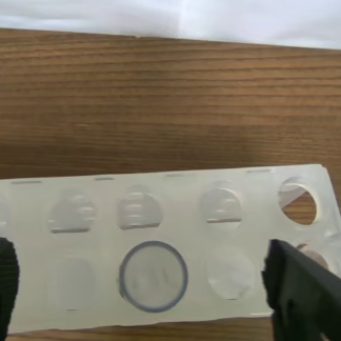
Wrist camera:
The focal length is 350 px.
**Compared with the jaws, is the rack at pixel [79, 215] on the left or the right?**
I'm going with left.

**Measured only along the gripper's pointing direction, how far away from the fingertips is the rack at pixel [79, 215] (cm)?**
Roughly 2.9 centimetres ahead of the tips.

